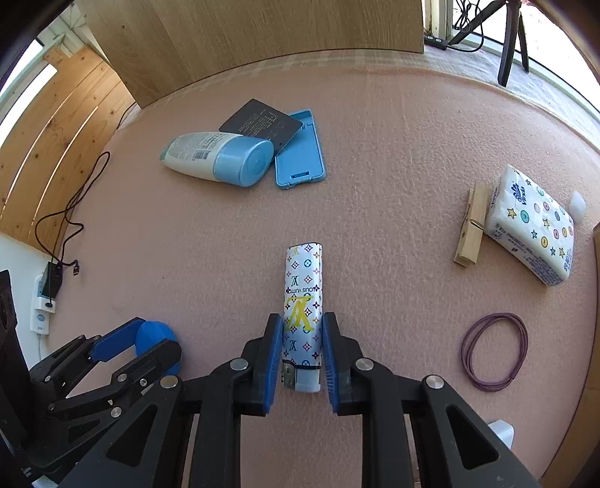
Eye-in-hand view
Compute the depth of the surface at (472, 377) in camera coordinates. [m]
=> That's 0.092 meters.
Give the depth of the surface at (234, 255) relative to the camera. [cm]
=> Depth: 15.4 centimeters.
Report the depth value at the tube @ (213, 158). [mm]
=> About 152 millimeters.
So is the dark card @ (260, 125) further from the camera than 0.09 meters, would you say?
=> yep
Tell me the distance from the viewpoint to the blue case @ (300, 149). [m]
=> Estimated at 0.162 meters.
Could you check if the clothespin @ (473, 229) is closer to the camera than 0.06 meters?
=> nope
